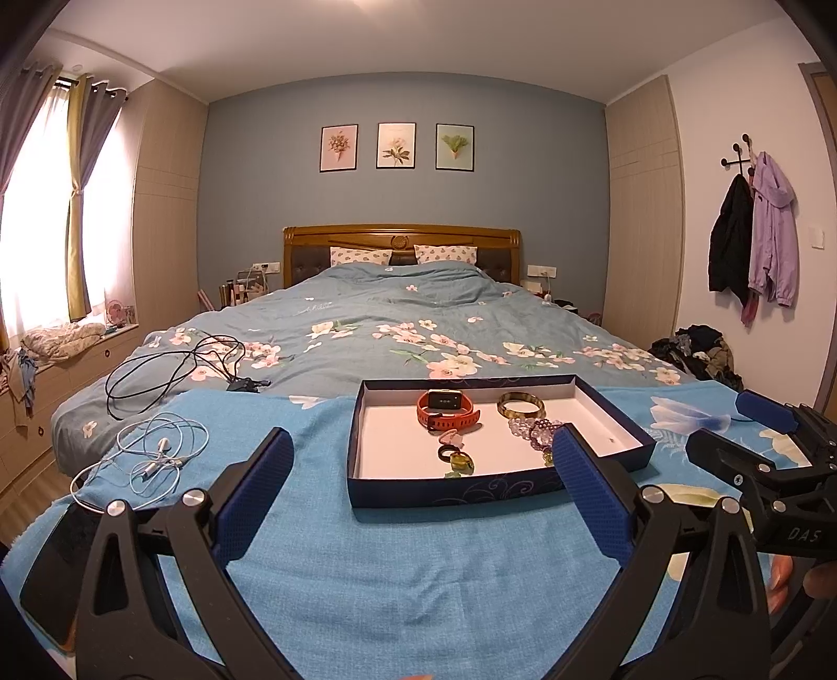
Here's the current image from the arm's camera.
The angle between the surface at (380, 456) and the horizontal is 1°.
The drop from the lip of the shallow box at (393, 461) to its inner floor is 2.9 cm.
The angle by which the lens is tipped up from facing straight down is 73°.
